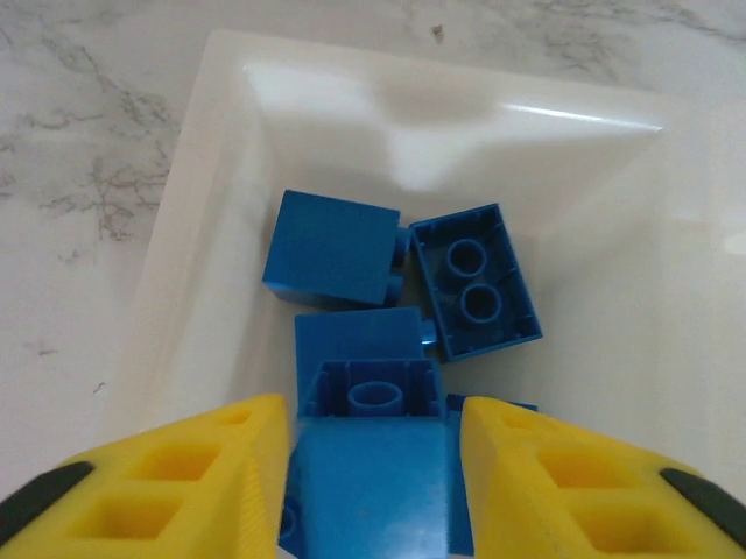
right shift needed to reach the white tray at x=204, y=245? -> no
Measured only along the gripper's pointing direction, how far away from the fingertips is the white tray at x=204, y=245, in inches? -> 1.0in
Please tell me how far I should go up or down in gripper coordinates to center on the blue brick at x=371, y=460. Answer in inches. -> down: 0.8in
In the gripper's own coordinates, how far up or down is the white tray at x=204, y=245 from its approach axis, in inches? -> up: 1.1in
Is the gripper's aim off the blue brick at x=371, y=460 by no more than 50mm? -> yes
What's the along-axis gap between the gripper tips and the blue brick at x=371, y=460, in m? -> 0.007m
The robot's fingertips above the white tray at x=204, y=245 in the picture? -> no
